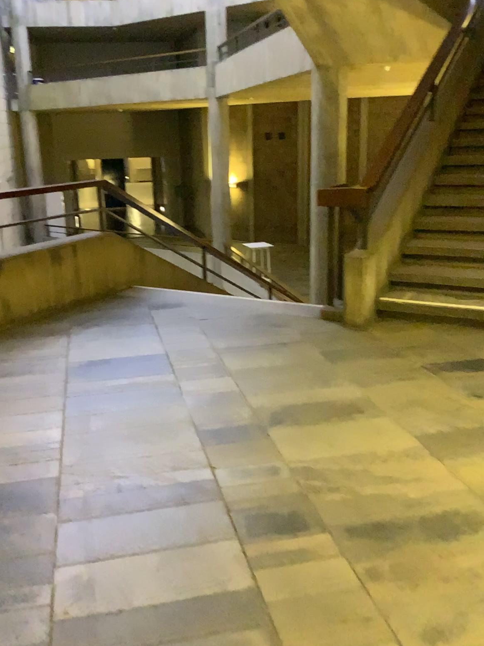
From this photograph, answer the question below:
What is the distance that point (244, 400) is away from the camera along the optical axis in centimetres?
339

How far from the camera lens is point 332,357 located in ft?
13.1

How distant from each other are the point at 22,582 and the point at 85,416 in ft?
4.09

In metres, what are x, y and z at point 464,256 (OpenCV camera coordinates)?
(1.61, -0.48, 4.87)

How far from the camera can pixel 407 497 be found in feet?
8.14

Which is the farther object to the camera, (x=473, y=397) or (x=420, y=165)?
(x=420, y=165)

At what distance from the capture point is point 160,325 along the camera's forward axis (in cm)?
470

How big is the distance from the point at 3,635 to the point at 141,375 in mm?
2013

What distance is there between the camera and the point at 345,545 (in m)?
2.21

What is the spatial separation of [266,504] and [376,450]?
62 cm

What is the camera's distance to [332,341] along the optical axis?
426 cm

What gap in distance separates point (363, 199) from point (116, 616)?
3.54 meters

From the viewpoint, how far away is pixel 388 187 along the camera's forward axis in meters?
4.69

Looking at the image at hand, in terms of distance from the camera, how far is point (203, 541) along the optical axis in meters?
2.24

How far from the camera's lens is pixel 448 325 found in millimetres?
4458

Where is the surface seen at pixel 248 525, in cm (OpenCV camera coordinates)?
(2, 70, 232)

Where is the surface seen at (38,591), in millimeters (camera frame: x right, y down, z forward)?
(-611, 805, 1996)

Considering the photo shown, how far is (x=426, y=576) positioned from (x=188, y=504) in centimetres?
86

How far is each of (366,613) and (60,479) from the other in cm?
132
